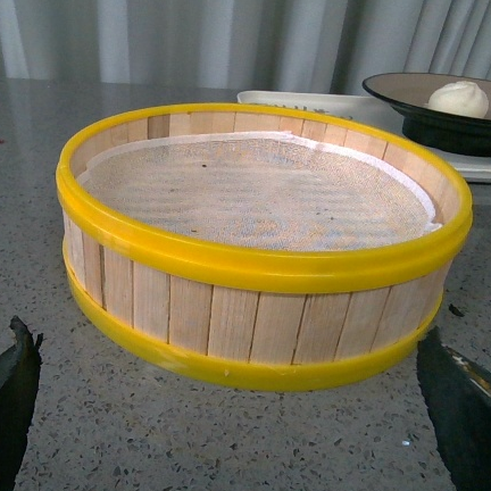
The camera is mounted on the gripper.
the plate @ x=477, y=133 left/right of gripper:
right
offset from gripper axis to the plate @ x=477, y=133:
right by 0.270 m, then down by 0.040 m
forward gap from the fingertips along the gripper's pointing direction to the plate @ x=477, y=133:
0.350 m
